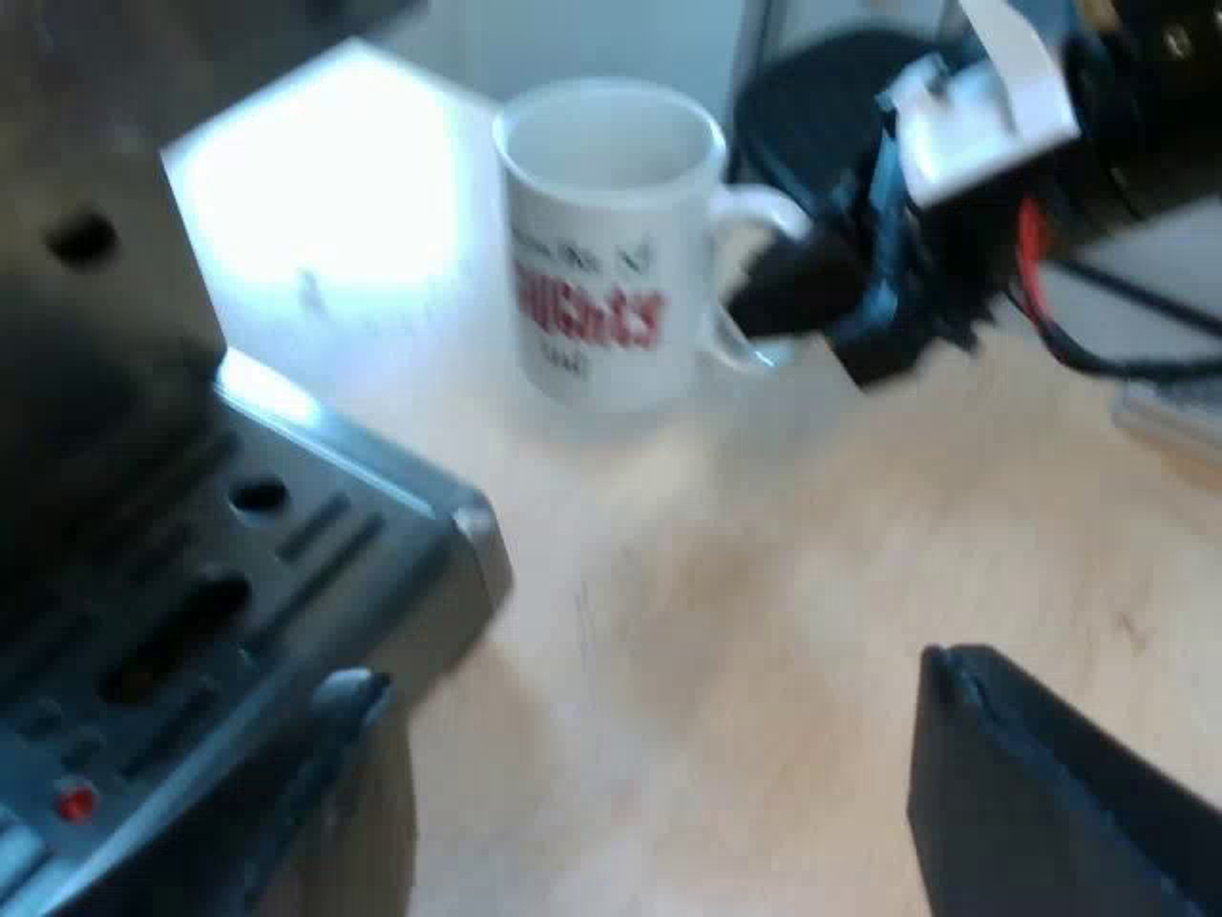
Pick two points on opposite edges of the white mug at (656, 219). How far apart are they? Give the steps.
True span ≈ 12.3 cm
Opposite edges: (641, 83), (676, 396)
Span in pixels = √((676 - 641)² + (396 - 83)²) = 315 px
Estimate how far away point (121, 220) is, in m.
0.364
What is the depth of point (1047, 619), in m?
0.472
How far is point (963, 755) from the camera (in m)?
0.104
